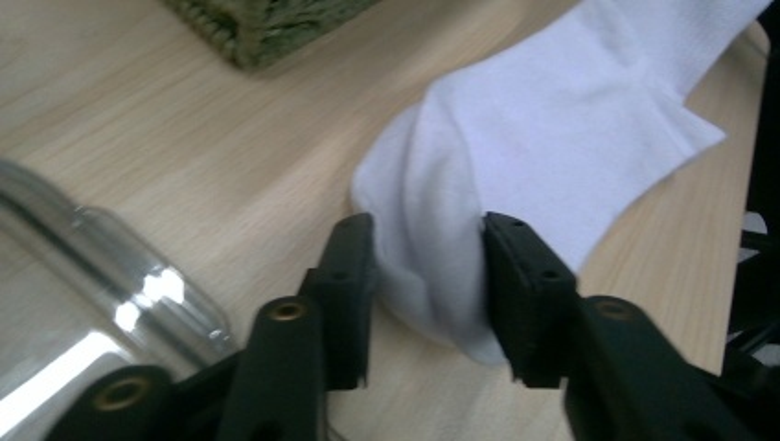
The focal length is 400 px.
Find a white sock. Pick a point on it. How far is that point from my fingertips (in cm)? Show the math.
Where the fingertips would meet: pixel (424, 247), depth ≈ 11.4 cm
White sock: pixel (543, 135), depth ≈ 16.0 cm
Forward = object depth - fingertip depth = 16.0 - 11.4 = 4.6 cm
Right of the fingertips ≈ 5.2 cm
Down from the fingertips ≈ -4.2 cm
Total distance = √(forward² + right² + down²) = √(4.6² + 5.2² + (-4.2)²) = 8.1 cm
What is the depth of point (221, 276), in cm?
9.8
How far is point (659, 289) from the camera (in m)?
0.16
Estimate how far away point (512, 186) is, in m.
0.14
